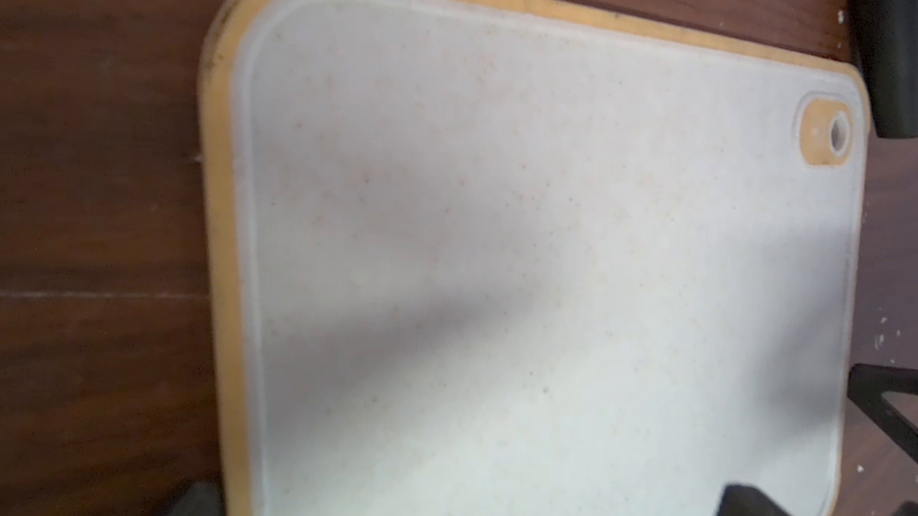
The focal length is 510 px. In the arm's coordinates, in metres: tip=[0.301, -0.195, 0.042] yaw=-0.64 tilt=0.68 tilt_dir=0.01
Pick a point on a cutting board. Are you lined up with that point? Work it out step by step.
Cutting board: pixel (533, 199)
Spot straight below the gripper: (411, 433)
Error right in the picture ≈ 0.033 m
Error up in the picture ≈ 0.047 m
Picture right, in the arm's axes = (cos(yaw), sin(yaw)) = (cos(-0.64), sin(-0.64)) = (0.802, -0.597)
Picture up, in the arm's axes = (-sin(yaw), cos(yaw)) = (0.597, 0.802)
Move = error right · picture right + error up · picture up = 0.033 · (0.802, -0.597) + 0.047 · (0.597, 0.802) = (0.055, 0.018) m
Target = tip + move = (0.301, -0.195) + (0.055, 0.018) = (0.356, -0.177) m
Distance to move = √(0.055² + 0.018²) = 0.058 m
Lined up (within 0.02 m)? 0.058 ≥ 0.02, so no
